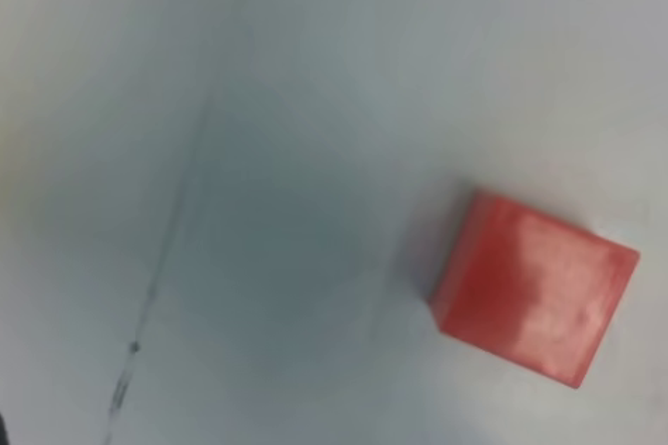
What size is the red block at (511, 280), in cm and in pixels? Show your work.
Real size ≈ 4.9 cm
Opposite edges: (451, 255), (609, 321)
Apparent size = √((609 − 451)² + (321 − 255)²) = 171 px
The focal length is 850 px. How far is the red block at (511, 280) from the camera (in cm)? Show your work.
Distance from the camera = focal length × real size / apparent size = 850 × 4.9 / 171 = 24.4 cm
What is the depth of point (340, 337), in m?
0.280
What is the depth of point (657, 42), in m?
0.260
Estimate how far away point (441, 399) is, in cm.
28.0
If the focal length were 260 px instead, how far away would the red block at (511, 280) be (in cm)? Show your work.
Distance from the camera = focal length × real size / apparent size = 260 × 4.9 / 171 = 7.5 cm
